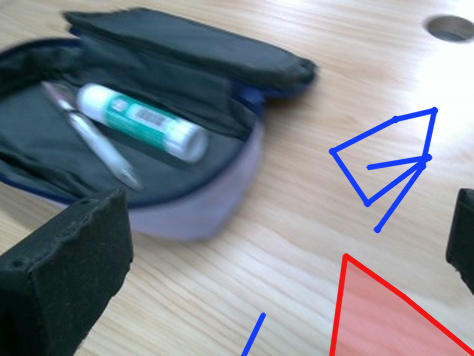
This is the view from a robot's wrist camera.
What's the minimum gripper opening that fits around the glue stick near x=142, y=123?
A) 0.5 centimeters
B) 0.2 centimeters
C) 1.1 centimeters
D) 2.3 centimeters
D)
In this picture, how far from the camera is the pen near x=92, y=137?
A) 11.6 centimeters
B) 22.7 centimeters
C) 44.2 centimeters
B)
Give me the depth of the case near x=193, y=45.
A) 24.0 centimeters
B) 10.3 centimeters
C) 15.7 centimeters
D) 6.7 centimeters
A)
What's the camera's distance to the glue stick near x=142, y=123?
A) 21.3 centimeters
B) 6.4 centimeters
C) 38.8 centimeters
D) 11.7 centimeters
A)
